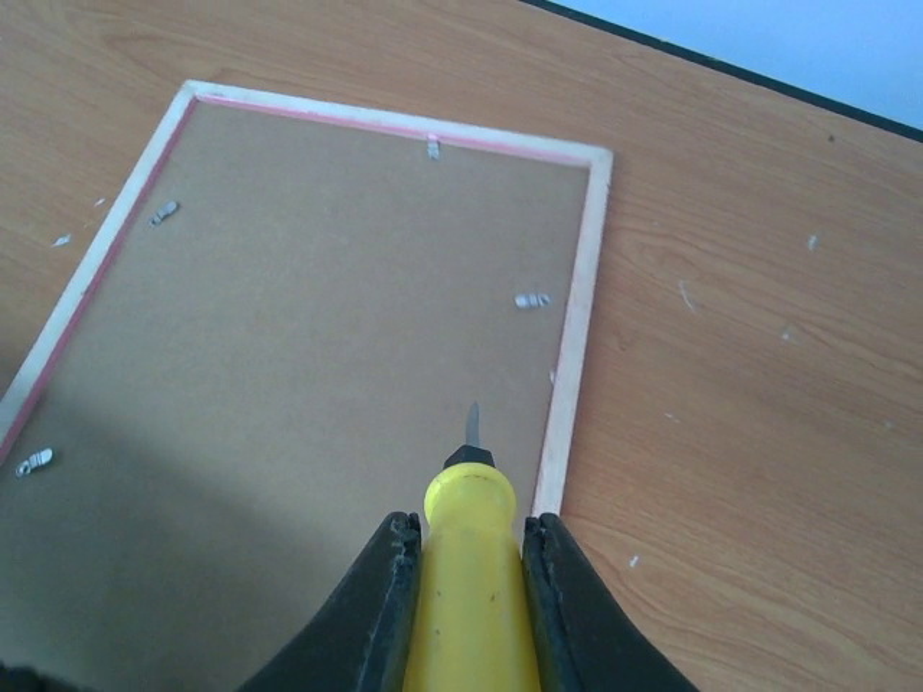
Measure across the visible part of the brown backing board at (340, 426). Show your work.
Physical size ~ 30.4 cm
Edges: (51, 377), (537, 461)
Size in pixels = sqrt((537 - 51)**2 + (461 - 377)**2) = 493 px
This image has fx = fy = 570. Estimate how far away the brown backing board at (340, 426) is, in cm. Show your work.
Distance from the camera = focal length * physical size / size in pixels = 570 * 30.4 / 493 = 35.1 cm
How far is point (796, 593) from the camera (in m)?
0.30
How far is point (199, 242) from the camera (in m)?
0.39
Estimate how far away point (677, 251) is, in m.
0.39
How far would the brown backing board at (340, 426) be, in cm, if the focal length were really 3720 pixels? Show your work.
Distance from the camera = focal length * physical size / size in pixels = 3720 * 30.4 / 493 = 229.4 cm
